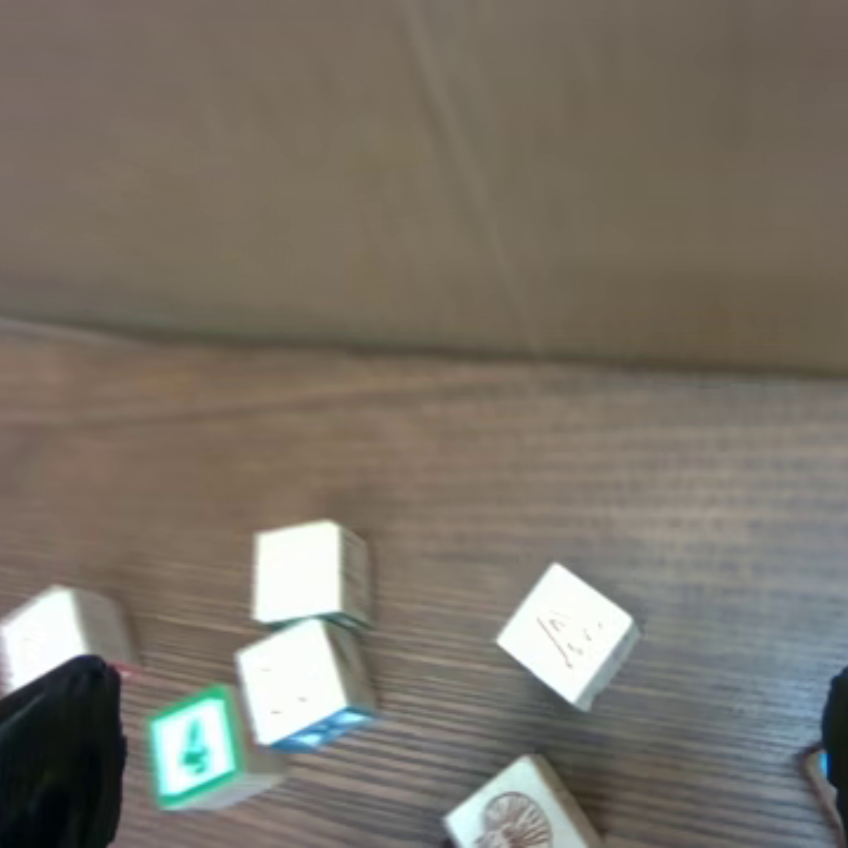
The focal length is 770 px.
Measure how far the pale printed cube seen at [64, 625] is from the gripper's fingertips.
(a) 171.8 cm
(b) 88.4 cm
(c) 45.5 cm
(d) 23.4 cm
(d)
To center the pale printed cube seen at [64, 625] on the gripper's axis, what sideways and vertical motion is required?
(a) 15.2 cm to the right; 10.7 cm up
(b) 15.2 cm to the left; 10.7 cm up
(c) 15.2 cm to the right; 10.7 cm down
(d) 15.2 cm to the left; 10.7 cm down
(d)
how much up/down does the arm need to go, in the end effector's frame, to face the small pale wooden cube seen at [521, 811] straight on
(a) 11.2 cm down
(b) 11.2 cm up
(a)
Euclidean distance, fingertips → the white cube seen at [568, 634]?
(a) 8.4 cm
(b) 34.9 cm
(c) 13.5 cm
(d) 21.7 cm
(c)
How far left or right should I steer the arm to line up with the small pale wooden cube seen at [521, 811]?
0.8 cm to the right
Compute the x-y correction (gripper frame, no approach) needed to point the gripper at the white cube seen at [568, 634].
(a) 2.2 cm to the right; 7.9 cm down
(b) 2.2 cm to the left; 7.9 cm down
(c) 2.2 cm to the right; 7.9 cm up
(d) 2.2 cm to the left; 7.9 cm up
(a)
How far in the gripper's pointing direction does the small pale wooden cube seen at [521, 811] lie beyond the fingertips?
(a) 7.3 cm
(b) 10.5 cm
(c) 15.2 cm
(a)
